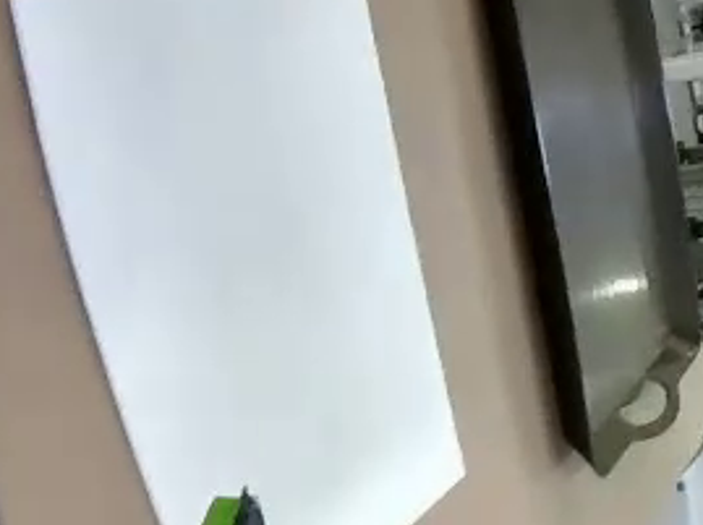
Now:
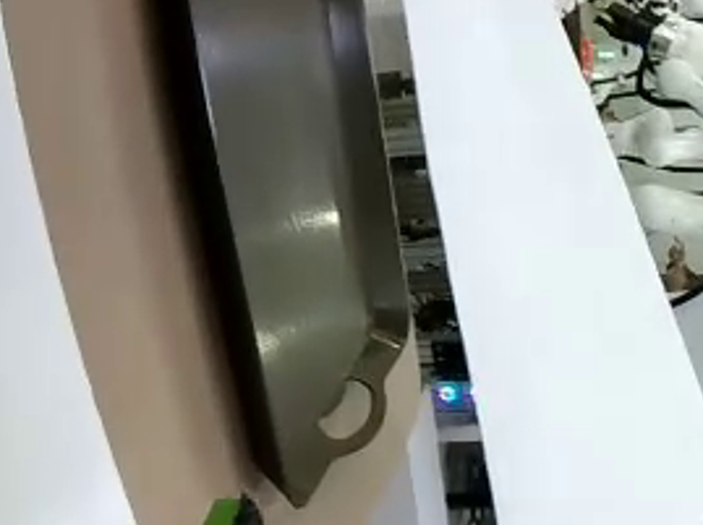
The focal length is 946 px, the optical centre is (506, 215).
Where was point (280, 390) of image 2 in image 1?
[588, 376]
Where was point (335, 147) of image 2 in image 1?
[637, 169]
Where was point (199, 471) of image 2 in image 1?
[521, 439]
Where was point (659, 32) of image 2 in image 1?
out of view
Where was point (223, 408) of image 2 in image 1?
[539, 382]
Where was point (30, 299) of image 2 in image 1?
[387, 253]
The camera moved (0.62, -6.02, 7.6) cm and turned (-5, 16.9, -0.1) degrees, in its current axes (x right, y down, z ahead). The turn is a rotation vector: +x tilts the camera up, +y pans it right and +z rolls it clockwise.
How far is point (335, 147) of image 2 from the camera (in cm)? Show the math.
Match in image 1: (637, 169)
Lens distortion: small
Corrected for the turn = (637, 169) rotated by (5, -16.9, 0.1) degrees = (356, 85)
Disparity in y = 85 - 147 = -62 px
Pixels from centre = 85 - 215 = -130 px
Depth = (focal length * move down - pixels from centre * move ahead) / disparity = (946 * (-6.02) - (-130) * 7.6) / (-62) = (-5694.92 - (-988)) / (-62) = -4706.92 / (-62) = 75.9 cm
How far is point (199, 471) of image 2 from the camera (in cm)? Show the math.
Match in image 1: (521, 439)
Lens distortion: too large to triangulate
Estimated depth: about 51.9 cm
